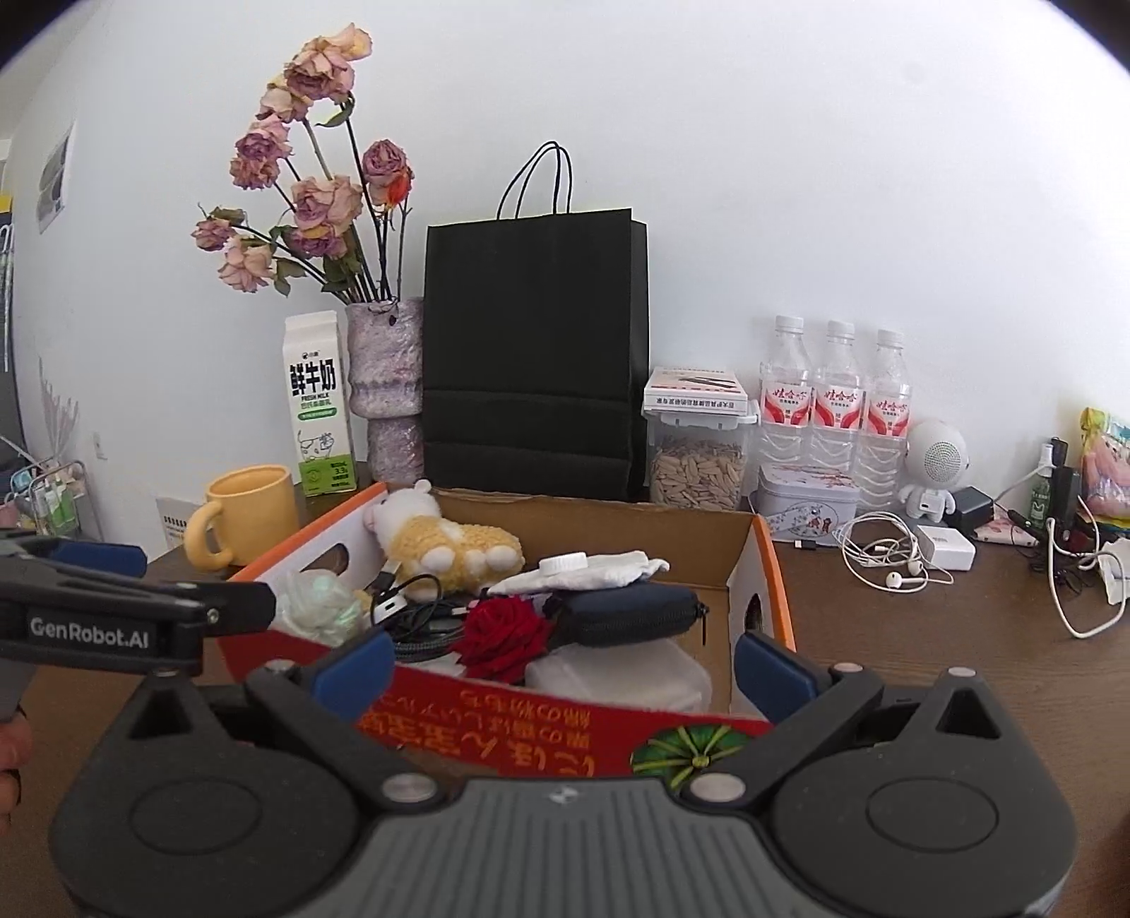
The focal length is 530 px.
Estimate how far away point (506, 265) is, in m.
0.526
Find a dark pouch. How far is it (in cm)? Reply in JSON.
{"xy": [645, 610], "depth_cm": 25.7}
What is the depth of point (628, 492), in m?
0.563
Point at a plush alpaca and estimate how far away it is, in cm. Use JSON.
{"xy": [468, 559], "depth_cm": 37.8}
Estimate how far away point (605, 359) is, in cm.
51.9
